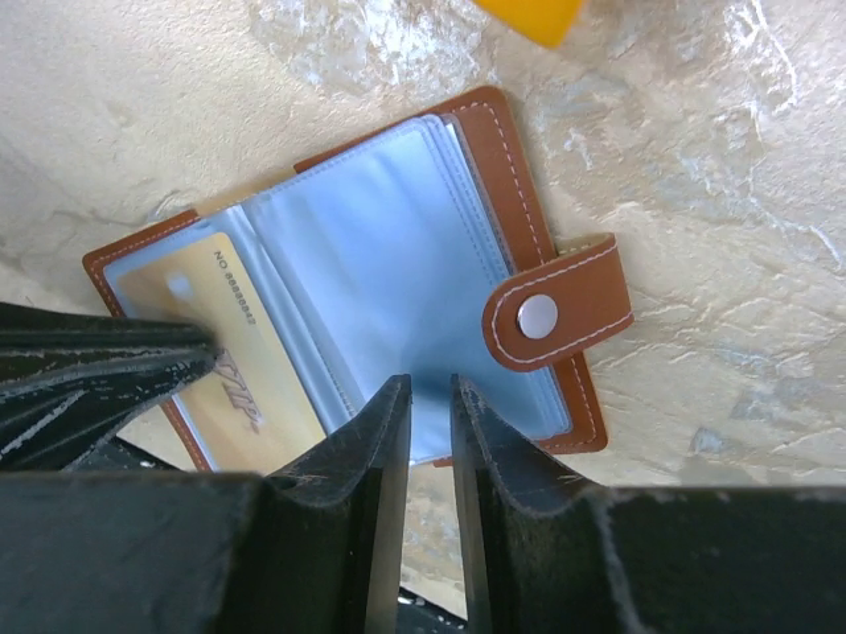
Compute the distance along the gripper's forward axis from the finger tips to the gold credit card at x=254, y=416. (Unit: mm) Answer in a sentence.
The fingertips would draw even with the gold credit card at x=254, y=416 after a forward move of 9 millimetres.
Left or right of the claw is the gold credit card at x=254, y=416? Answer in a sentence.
To center on the gold credit card at x=254, y=416, the arm must translate left.
